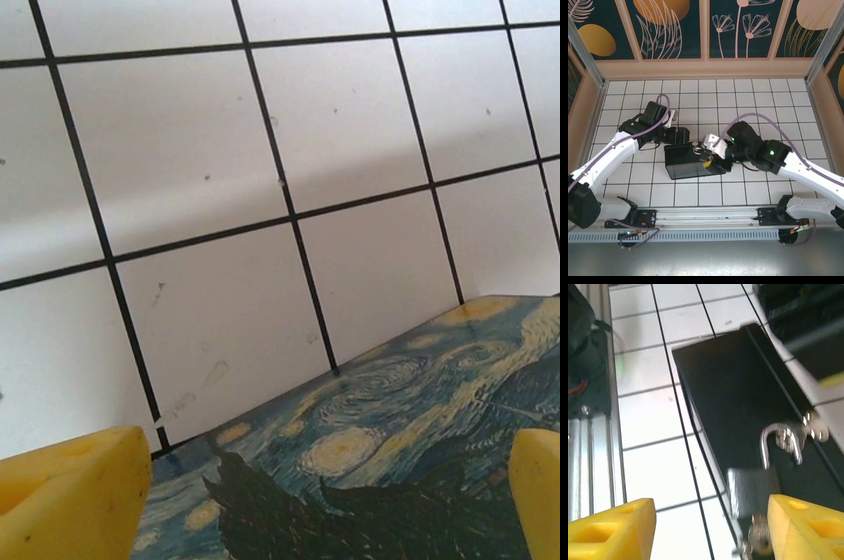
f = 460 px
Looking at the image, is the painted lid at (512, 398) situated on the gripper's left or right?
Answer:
Confirmed: right.
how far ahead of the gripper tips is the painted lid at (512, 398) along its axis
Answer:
I'd say 6.5 centimetres.
